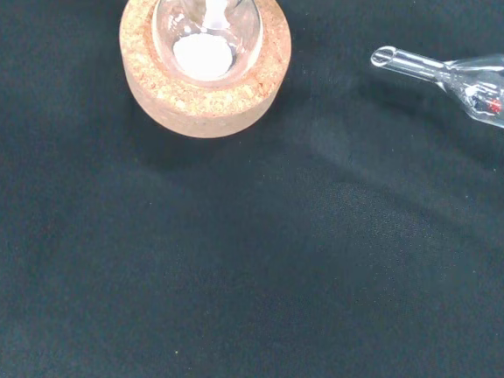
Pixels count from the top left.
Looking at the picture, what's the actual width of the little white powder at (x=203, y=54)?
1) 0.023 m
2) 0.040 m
1)

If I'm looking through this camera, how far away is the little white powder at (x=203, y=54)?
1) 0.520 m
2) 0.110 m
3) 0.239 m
3)

